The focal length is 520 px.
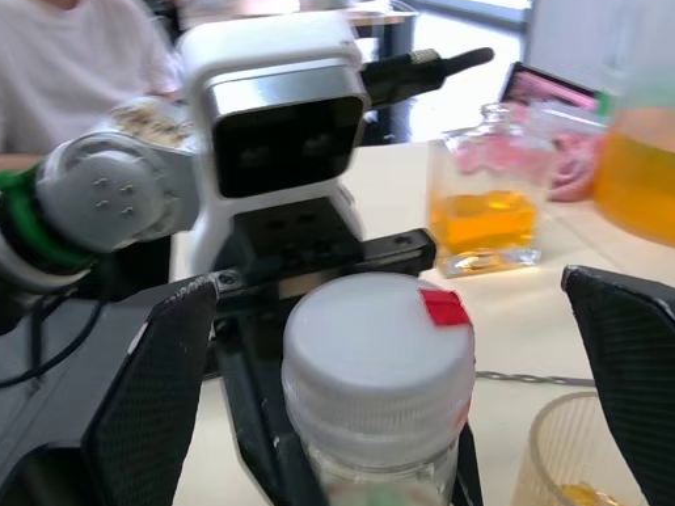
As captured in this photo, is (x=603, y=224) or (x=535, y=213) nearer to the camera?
(x=535, y=213)

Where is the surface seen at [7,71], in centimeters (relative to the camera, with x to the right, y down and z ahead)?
(-52.2, -28.7, 80.4)

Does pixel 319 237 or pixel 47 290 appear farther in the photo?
pixel 47 290

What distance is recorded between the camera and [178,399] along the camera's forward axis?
7.8 cm

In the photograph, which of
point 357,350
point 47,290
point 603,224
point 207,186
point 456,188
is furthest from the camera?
point 603,224

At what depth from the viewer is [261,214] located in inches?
6.12

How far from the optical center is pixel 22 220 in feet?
0.791

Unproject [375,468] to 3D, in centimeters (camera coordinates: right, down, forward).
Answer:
(0.7, 3.8, 9.1)

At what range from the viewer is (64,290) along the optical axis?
0.281 metres

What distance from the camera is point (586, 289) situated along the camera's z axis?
0.091 meters

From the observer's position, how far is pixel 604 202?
53.7 cm

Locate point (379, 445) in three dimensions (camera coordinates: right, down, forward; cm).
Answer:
(0.7, 3.2, 8.6)

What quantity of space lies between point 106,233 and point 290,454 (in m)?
0.178

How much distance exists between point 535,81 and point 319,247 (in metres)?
1.058

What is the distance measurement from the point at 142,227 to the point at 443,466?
18.8 centimetres

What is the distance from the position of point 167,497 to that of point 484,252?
1.321 ft

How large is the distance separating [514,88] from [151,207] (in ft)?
3.554

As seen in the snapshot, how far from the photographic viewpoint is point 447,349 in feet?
0.292

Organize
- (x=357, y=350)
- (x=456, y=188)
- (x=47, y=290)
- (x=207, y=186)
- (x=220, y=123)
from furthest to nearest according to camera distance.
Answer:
(x=456, y=188)
(x=47, y=290)
(x=207, y=186)
(x=220, y=123)
(x=357, y=350)

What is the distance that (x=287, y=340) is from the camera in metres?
0.095

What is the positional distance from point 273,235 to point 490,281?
336 mm

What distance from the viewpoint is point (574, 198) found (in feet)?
1.870

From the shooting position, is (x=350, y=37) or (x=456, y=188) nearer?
(x=350, y=37)
